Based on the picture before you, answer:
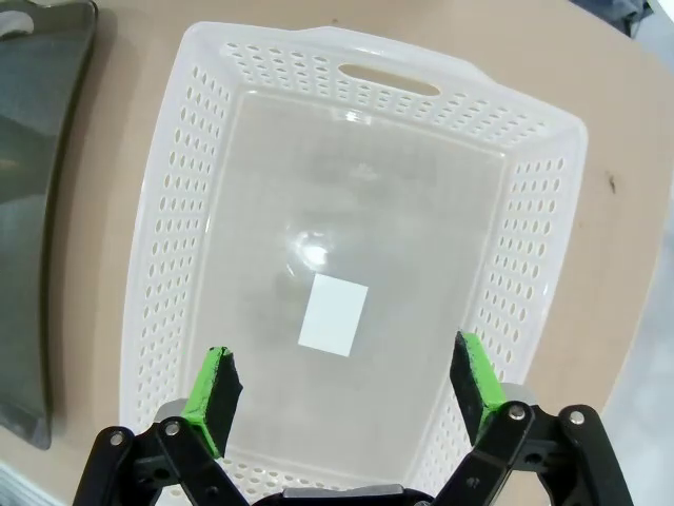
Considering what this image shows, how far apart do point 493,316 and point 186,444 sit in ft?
0.649

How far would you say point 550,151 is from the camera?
191mm

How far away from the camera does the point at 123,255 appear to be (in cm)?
25.1

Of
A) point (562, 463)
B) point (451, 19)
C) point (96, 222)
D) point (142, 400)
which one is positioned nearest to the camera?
point (562, 463)

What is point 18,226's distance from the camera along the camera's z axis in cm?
24.3

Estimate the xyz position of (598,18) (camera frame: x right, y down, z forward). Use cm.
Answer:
(22.2, -20.6, 22.3)

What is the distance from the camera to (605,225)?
246 millimetres

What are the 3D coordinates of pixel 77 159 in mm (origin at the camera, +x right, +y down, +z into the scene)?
(-203, -78, 243)

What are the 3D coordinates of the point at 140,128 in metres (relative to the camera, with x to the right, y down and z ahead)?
(-0.141, -0.095, 0.239)

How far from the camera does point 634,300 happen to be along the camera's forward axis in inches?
9.95

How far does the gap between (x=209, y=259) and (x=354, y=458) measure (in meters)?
0.184

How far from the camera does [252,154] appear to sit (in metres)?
0.240

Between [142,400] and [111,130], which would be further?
[111,130]

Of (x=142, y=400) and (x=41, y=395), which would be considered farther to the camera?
(x=41, y=395)

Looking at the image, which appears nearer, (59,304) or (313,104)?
(313,104)

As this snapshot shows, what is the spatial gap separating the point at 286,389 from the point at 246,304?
68 mm

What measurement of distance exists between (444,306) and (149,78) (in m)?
0.268

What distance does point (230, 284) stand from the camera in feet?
0.826

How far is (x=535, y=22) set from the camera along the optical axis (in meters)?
0.224

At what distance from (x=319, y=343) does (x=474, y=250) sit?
0.123m

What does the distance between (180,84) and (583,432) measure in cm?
21.2

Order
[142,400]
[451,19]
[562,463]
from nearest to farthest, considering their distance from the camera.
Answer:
1. [562,463]
2. [142,400]
3. [451,19]

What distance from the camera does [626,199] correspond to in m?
0.243
